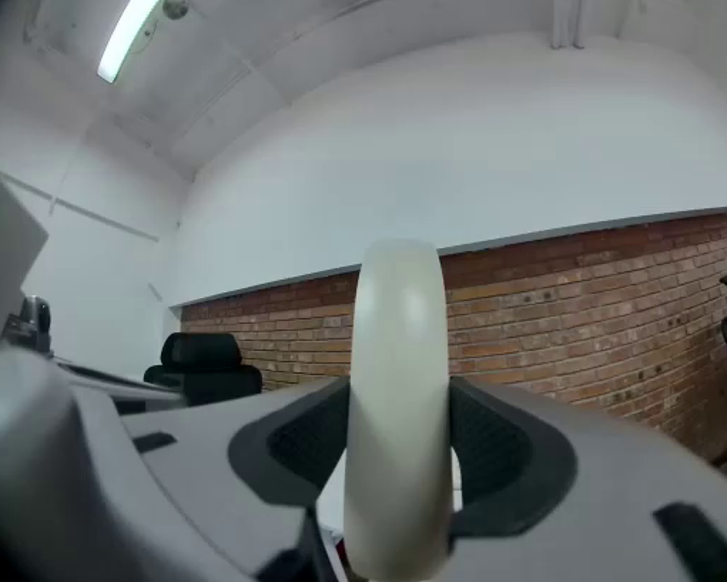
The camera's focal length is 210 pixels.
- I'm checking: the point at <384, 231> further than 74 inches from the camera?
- no
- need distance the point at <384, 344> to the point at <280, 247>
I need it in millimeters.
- about 1221 millimeters
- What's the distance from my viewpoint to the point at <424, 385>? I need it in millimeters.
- about 100 millimeters
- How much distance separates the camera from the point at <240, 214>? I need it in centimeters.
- about 150.3 centimeters
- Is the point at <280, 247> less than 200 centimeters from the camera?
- yes
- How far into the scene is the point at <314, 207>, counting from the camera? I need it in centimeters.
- about 112.0 centimeters
